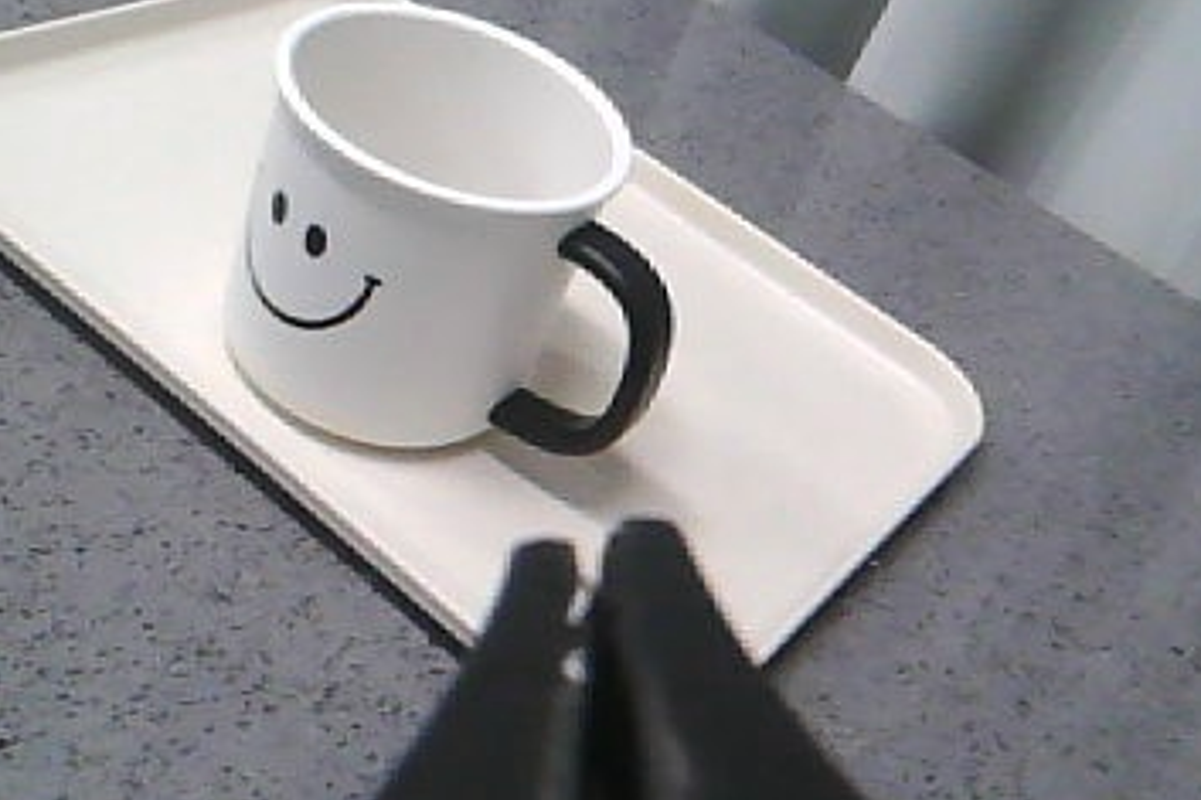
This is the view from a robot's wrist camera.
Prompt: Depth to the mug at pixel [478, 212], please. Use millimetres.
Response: 387 millimetres.

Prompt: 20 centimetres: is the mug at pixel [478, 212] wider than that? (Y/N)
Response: N.

